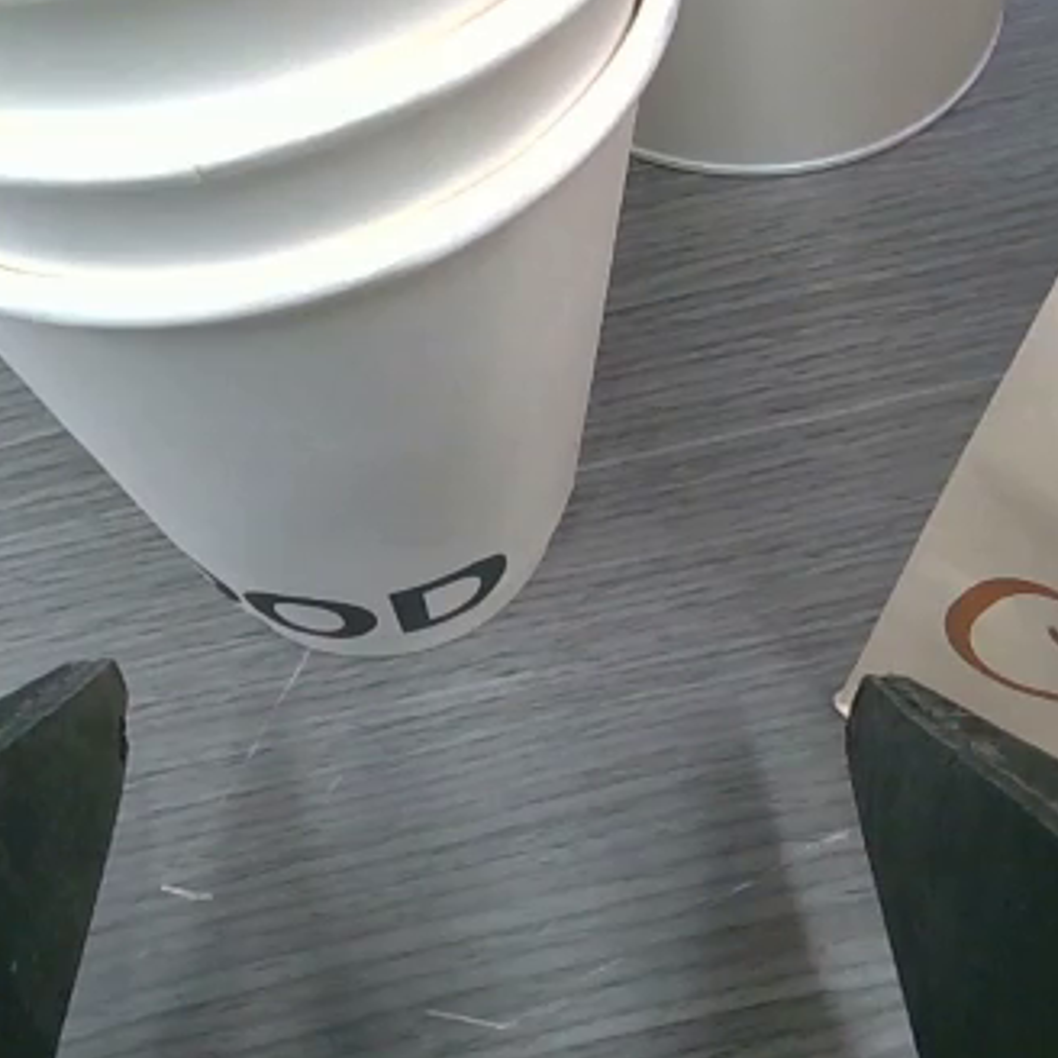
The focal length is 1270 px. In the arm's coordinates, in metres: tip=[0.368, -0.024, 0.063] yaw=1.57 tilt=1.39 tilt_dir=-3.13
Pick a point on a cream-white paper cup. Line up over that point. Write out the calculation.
Cream-white paper cup: at (343, 417)
Spot straight below the gripper: (507, 838)
Offset right in the picture: about -0.011 m
Offset up in the picture: about 0.021 m
Picture right, in the arm's axes = (cos(yaw), sin(yaw)) = (cos(1.57), sin(1.57)) = (0.001, 1.000)
Picture up, in the arm's axes = (-sin(yaw), cos(yaw)) = (-1.000, 0.001)
Move = offset right * picture right + offset up * picture up = -0.011 * (0.001, 1.000) + 0.021 * (-1.000, 0.001) = (-0.021, -0.011) m
Target = tip + move = (0.368, -0.024) + (-0.021, -0.011) = (0.347, -0.035) m
Distance to move = sqrt((-0.021)^2 + (-0.011)^2) = 0.024 m
Lined up before moving (within 0.02 m)? 0.024 >= 0.02, so no
